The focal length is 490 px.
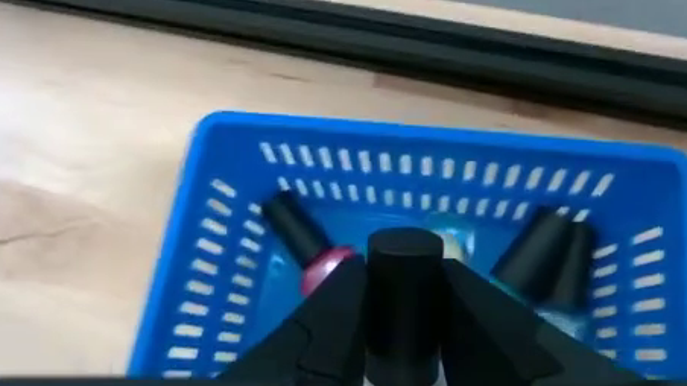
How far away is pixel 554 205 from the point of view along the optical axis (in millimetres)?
171

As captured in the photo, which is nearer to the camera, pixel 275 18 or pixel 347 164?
pixel 347 164

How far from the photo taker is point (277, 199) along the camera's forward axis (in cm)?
19.0

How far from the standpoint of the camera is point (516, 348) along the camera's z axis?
6.5 centimetres

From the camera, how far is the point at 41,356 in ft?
0.695

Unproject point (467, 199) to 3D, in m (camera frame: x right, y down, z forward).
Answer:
(0.045, 0.002, 0.180)

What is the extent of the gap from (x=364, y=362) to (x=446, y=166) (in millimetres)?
91

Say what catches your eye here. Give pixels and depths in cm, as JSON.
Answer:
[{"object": "blue basket", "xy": [219, 297], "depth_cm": 17.0}]

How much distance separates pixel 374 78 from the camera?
22.6cm

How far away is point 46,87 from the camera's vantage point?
10.18 inches

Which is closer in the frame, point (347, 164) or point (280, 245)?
point (347, 164)

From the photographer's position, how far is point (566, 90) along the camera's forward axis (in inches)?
7.82

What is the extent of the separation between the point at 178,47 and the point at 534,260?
195 mm

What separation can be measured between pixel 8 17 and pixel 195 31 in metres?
0.119

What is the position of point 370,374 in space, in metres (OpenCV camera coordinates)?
(0.005, 0.036, 0.099)

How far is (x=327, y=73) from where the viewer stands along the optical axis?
0.756 feet

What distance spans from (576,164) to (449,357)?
3.43 inches

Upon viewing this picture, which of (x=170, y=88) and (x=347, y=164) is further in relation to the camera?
(x=170, y=88)
